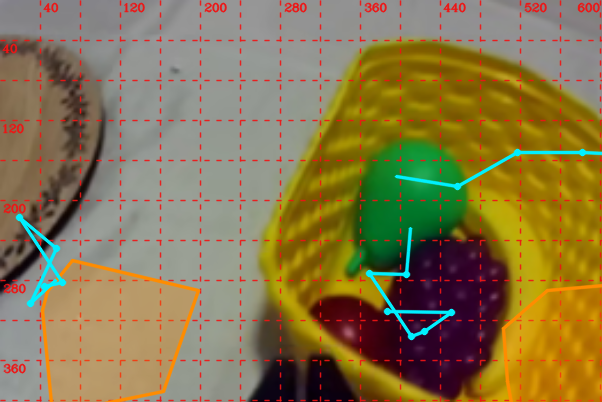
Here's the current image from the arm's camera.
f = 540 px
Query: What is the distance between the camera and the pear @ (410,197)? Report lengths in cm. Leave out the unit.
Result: 29.0
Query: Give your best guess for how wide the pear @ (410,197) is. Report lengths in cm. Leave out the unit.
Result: 6.1
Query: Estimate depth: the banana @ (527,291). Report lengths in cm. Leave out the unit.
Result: 30.5
